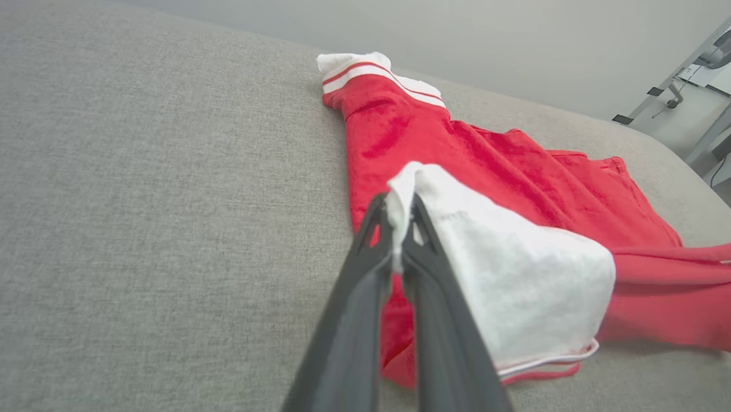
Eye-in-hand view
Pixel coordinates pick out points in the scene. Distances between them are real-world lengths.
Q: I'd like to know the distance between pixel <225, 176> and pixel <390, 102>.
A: 0.128 meters.
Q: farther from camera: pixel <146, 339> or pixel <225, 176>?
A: Pixel <225, 176>.
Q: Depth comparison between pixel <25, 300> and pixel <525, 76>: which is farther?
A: Pixel <525, 76>.
